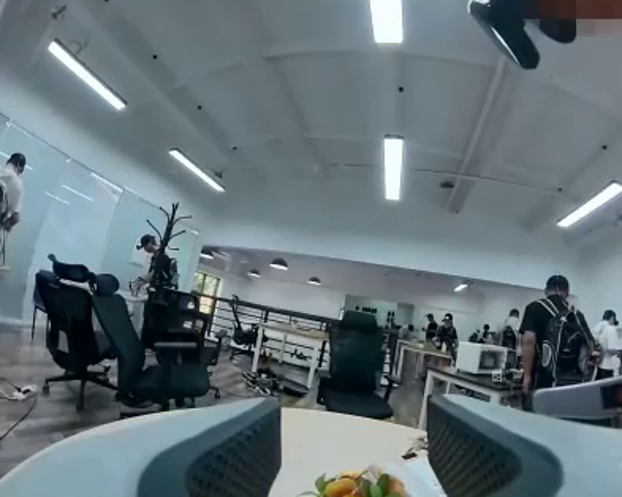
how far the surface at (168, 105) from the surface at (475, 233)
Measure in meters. 5.571 m
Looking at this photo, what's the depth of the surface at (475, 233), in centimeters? Looks like 378.4 cm.
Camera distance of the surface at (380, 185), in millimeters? The surface at (380, 185) sits about 4425 mm away.
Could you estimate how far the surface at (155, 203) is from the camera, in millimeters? Somewhere near 4302 mm.
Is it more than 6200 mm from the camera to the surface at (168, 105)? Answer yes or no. No.
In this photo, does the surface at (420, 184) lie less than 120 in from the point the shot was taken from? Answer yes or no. No.
